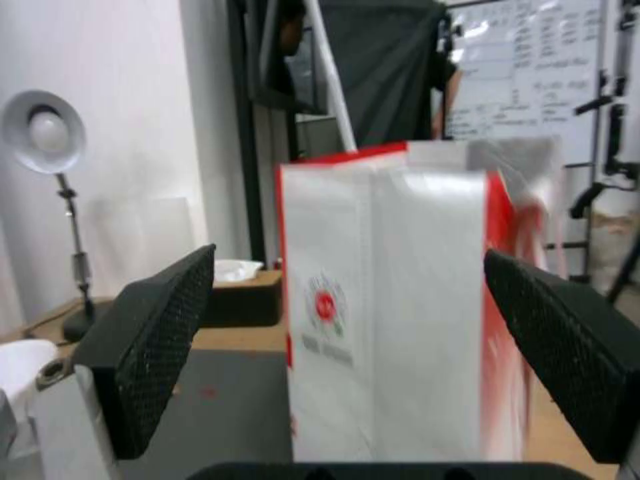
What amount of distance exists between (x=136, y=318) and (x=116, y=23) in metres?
1.05

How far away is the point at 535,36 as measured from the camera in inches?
84.67

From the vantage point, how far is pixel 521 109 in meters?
2.24

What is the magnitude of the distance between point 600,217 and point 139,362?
313.6 cm

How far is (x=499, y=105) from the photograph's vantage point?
2.26 m

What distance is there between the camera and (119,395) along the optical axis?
68mm

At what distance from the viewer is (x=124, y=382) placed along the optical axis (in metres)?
0.07

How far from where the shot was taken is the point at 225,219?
3.489 feet

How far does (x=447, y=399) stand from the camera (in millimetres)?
218

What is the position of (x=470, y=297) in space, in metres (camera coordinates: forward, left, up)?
(0.198, -0.092, -0.024)

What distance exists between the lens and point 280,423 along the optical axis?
19.12 inches

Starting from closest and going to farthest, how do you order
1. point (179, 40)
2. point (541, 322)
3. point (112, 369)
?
point (112, 369)
point (541, 322)
point (179, 40)

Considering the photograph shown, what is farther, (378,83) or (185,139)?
(378,83)

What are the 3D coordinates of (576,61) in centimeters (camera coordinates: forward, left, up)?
(212.4, -170.0, 92.5)

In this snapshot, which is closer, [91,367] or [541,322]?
[91,367]

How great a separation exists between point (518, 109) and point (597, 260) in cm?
108.8

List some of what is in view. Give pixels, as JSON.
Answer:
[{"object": "bag", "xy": [393, 301]}]

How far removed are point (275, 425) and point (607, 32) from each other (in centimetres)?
280.6
